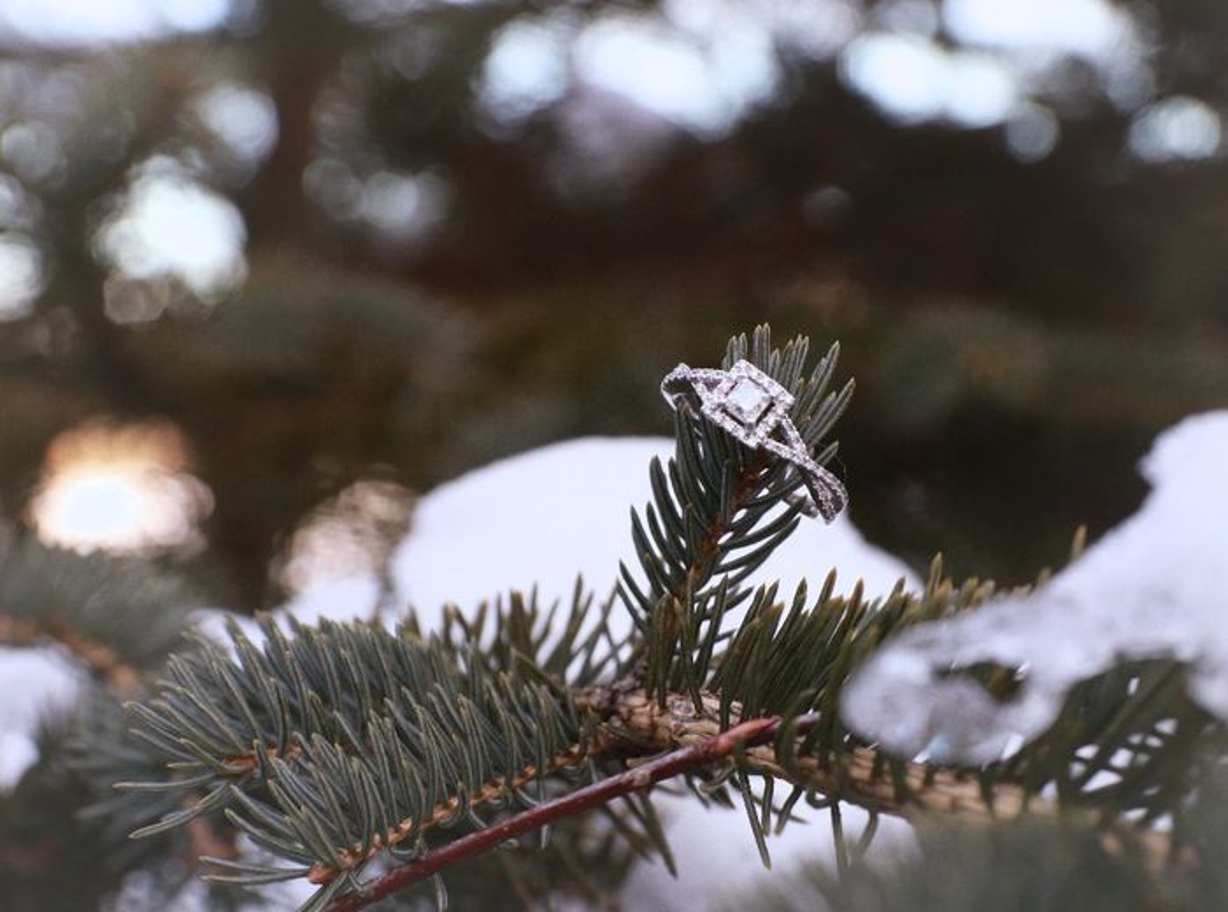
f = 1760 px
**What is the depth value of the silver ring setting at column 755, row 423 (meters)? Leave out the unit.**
0.167

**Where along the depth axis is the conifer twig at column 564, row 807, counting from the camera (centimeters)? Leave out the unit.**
16.2

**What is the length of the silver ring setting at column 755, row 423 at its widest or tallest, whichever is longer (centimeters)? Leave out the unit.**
2.1

